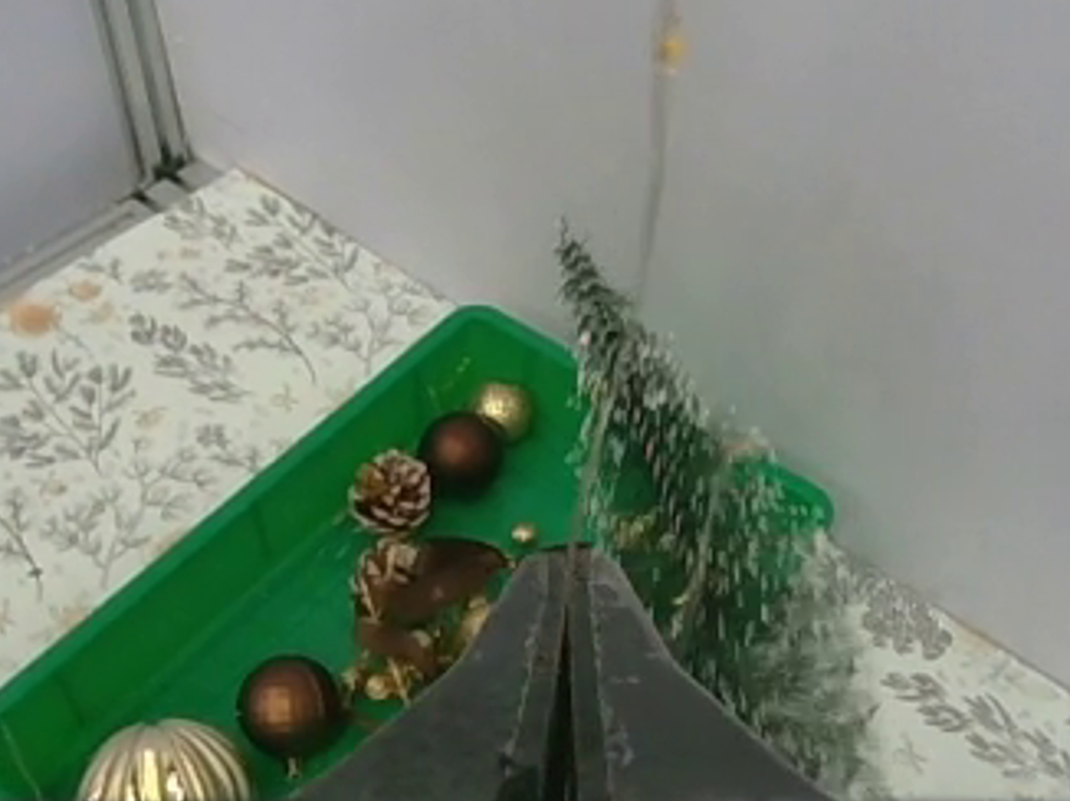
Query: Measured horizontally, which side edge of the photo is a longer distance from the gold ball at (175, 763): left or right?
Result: Right
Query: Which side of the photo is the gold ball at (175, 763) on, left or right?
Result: Left
